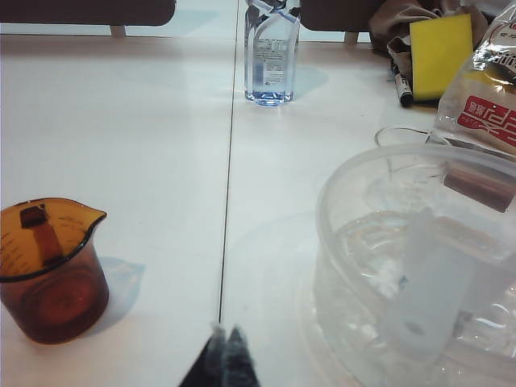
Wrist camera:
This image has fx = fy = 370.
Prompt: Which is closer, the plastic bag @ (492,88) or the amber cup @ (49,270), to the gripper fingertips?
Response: the amber cup

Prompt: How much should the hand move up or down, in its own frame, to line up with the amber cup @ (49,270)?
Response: 1.5 inches down

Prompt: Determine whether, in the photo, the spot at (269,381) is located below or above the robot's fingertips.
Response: below

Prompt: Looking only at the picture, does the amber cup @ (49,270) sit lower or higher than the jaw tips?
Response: higher

